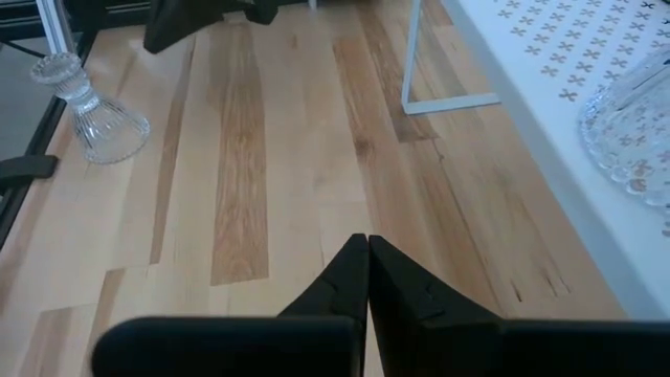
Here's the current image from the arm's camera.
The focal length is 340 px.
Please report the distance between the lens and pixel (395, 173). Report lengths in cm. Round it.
Approximately 31 centimetres.
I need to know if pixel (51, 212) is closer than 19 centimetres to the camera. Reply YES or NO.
NO
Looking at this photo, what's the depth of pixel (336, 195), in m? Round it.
Maybe 0.31 metres.
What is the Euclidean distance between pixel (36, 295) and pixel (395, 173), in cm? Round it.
They're about 31 centimetres apart.
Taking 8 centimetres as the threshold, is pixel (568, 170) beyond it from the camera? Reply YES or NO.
YES
